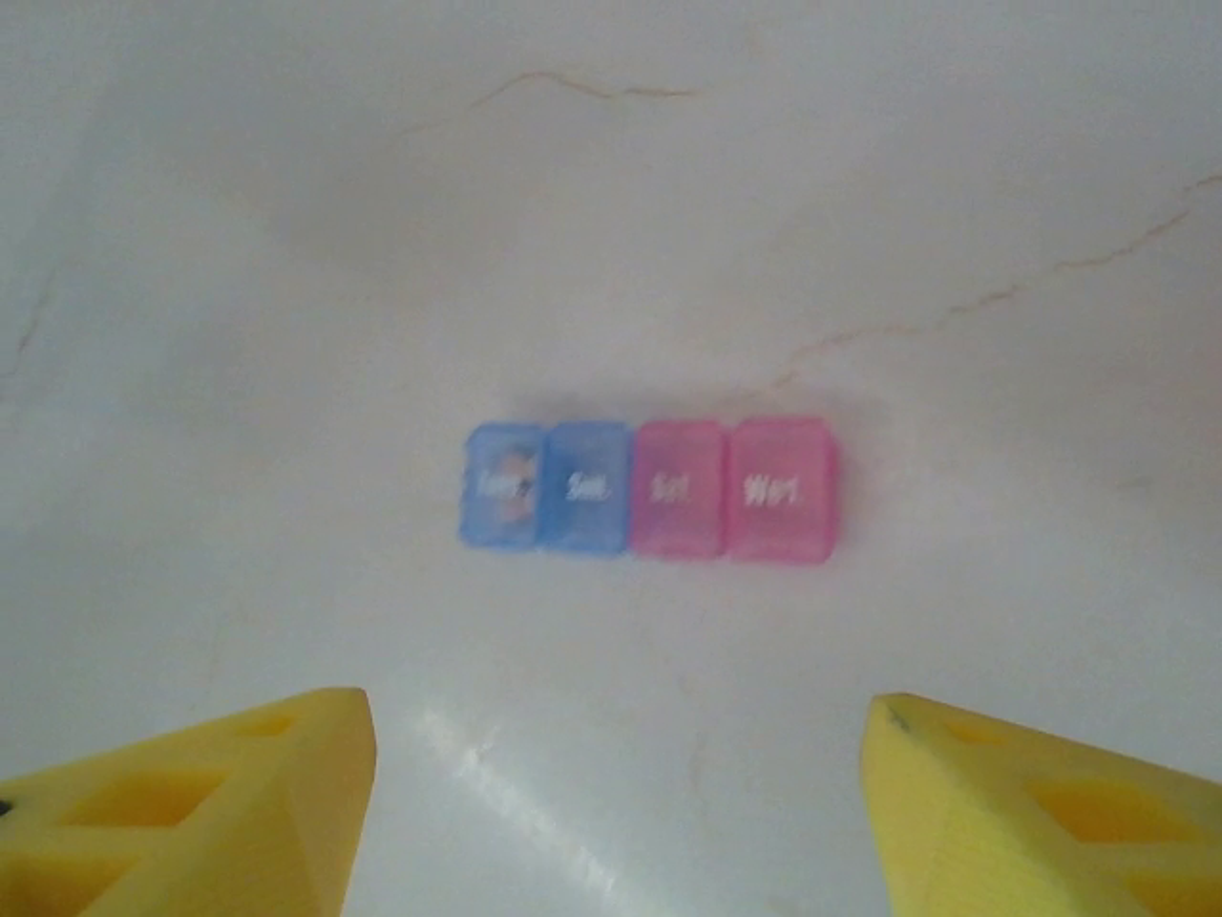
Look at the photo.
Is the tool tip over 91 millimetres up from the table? yes
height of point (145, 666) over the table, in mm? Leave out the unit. 0
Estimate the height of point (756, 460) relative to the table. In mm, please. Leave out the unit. 24
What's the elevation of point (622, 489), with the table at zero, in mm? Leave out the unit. 24
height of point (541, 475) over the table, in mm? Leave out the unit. 23
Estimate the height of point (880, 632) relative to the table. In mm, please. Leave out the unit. 0
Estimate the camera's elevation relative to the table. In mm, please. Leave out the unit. 227
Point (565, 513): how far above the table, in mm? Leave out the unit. 23
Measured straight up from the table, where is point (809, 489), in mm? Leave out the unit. 24
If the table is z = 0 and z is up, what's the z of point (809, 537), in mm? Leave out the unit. 24
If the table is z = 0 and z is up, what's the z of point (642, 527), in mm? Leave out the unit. 23
